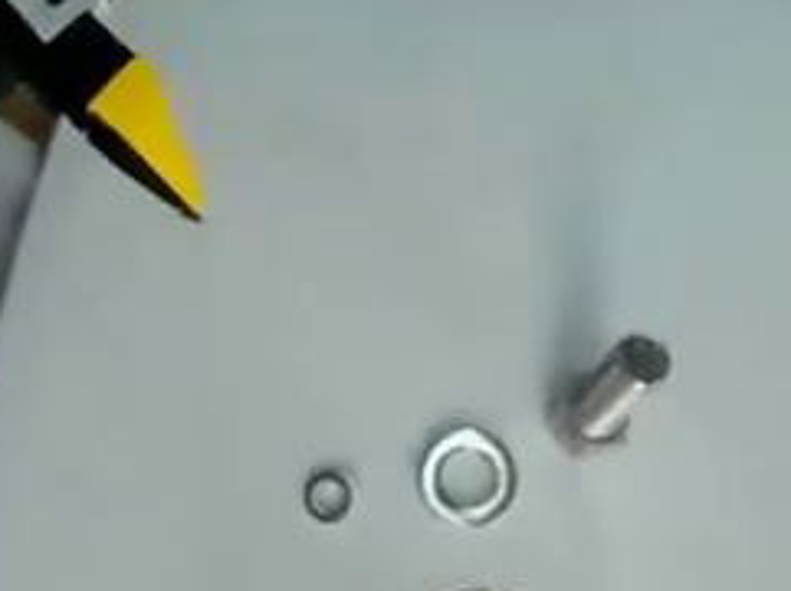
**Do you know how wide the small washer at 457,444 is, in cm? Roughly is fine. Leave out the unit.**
3

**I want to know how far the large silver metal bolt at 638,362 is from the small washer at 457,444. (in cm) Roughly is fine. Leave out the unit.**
8

